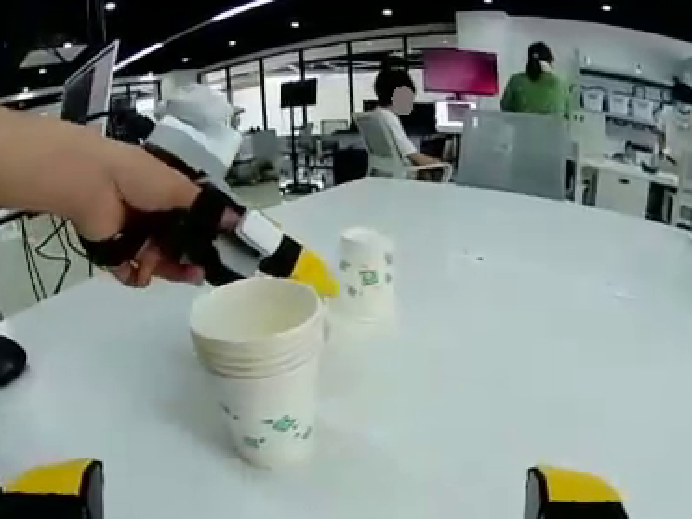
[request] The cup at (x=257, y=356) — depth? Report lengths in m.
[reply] ~0.186 m
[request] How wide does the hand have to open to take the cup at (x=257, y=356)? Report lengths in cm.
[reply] ~5.6 cm
